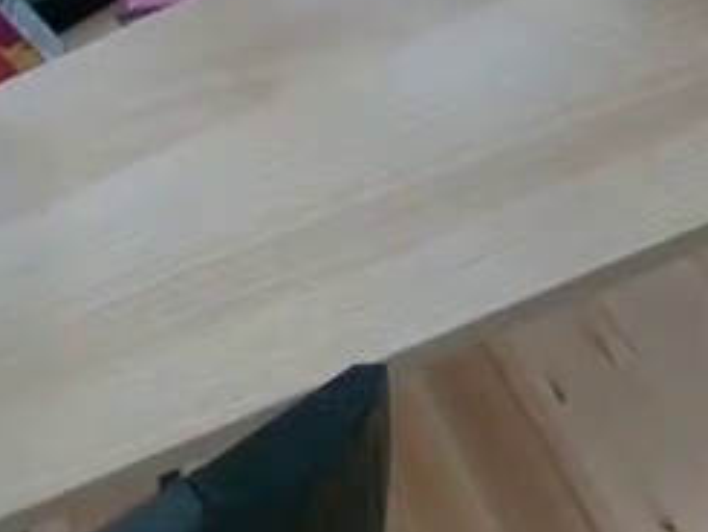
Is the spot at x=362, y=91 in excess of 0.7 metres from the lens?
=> No
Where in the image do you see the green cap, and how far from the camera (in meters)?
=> No green cap in view, so I can't say.
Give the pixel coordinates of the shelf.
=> x=510, y=102
